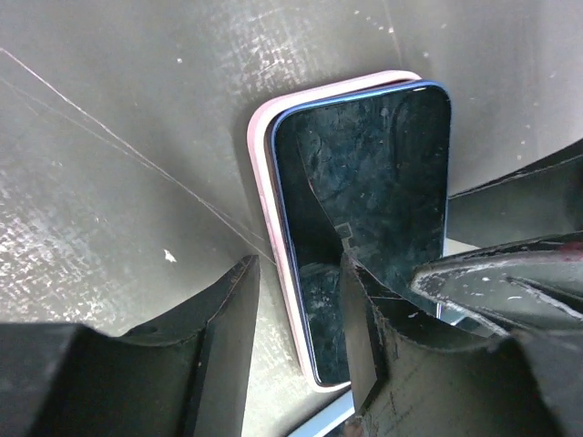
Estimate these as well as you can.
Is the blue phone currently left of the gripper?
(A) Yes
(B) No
(B)
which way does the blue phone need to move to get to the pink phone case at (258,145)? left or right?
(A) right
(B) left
(B)
